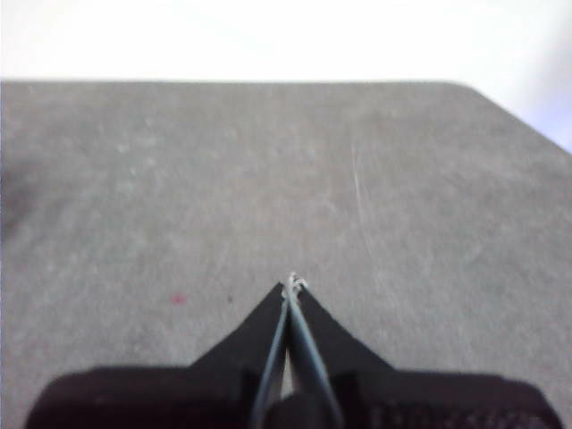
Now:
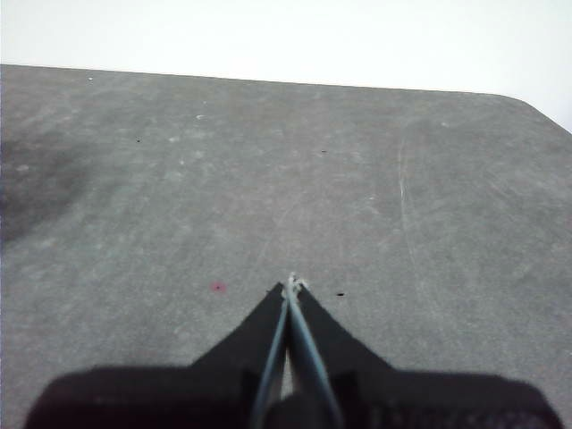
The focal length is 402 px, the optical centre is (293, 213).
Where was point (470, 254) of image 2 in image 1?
[424, 241]
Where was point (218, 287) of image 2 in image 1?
[178, 299]
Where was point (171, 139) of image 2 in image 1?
[120, 149]
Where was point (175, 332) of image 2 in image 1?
[135, 350]
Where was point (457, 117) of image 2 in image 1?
[406, 106]
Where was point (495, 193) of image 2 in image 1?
[445, 179]
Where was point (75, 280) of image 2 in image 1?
[26, 306]
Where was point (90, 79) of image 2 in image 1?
[31, 90]
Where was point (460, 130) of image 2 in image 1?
[410, 119]
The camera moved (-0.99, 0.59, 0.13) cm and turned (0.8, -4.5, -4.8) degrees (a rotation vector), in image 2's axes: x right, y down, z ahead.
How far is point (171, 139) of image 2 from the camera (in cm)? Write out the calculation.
Match in image 1: (120, 149)
Lens distortion: small
Without the rotation = (120, 149) rotated by (-0.8, 4.5, 4.8) degrees = (162, 144)
Disparity in x = 162 - 171 = -9 px, too small to triangulate
Estimated depth ≈ 50.1 cm
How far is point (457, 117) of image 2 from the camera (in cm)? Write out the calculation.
Match in image 1: (406, 106)
Lens distortion: small
Without the rotation = (406, 106) rotated by (-0.8, 4.5, 4.8) degrees = (449, 121)
Disparity in x = 449 - 457 = -8 px, too small to triangulate
Estimated depth ≈ 64.1 cm
